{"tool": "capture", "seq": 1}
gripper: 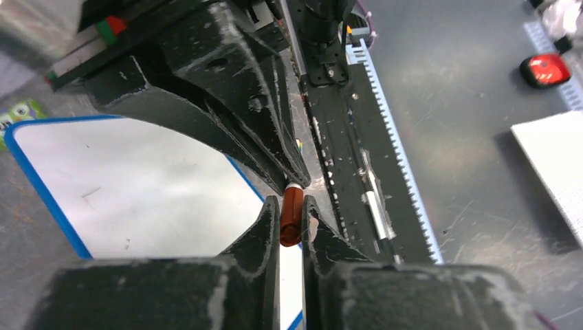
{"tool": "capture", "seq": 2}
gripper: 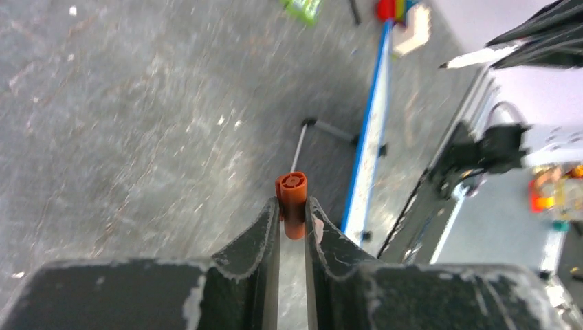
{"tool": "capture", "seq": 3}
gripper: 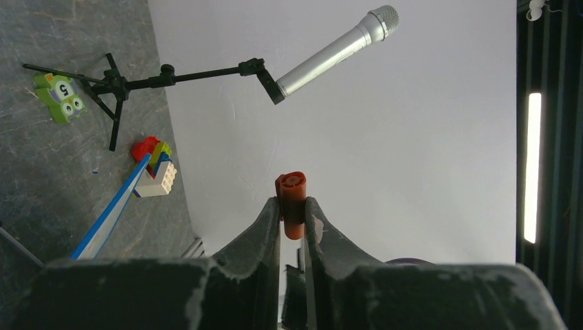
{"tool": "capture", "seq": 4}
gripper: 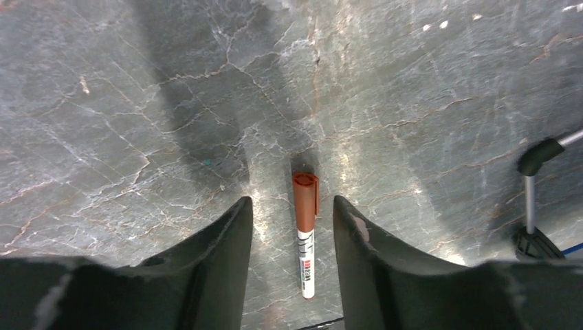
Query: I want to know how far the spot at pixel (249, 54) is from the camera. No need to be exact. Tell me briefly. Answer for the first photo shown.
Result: Depth: 10 centimetres.
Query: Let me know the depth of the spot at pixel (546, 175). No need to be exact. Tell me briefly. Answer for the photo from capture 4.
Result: About 20 centimetres.
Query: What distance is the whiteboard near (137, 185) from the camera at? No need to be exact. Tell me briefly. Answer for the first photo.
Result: Maybe 29 centimetres.
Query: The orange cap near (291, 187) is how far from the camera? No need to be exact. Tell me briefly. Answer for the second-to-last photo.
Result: Approximately 13 centimetres.
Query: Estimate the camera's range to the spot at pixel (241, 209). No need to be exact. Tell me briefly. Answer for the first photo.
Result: Close to 35 centimetres.
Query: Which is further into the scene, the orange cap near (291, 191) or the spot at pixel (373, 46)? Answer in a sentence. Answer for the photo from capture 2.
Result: The spot at pixel (373, 46), it's more distant.
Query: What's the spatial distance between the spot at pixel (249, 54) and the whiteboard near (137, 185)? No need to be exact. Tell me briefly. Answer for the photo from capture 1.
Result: Estimated: 24 centimetres.
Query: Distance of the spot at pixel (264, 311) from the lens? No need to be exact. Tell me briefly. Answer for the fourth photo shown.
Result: Maybe 26 centimetres.
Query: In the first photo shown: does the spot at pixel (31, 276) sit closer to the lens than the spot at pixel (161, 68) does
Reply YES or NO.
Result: NO
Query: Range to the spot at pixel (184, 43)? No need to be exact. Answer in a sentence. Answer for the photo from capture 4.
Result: I'd say 10 centimetres.
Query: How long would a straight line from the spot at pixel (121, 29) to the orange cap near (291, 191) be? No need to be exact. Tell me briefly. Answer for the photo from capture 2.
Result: Approximately 36 centimetres.
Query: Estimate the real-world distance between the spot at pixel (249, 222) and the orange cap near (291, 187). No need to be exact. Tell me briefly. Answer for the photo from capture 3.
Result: Estimated: 78 centimetres.
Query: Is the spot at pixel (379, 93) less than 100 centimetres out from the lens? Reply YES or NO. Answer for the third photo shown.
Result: YES
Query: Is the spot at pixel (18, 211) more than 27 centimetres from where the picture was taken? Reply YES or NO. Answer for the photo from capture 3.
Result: YES
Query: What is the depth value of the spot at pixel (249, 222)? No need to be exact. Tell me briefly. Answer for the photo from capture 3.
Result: Looks like 89 centimetres.
